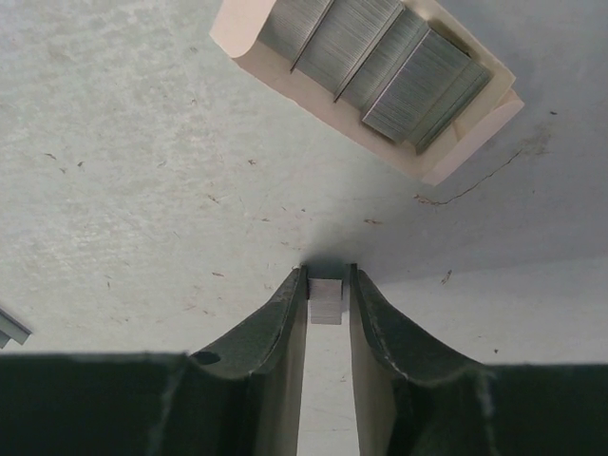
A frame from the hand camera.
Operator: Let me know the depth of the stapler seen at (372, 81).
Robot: 10.1 cm.
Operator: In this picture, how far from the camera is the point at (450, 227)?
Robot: 12.9 cm.
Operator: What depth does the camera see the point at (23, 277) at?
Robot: 17.1 cm.
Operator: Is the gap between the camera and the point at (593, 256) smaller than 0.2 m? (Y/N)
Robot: Y.
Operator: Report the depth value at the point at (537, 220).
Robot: 12.3 cm.
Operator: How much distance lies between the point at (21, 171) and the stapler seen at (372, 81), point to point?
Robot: 11.3 cm.
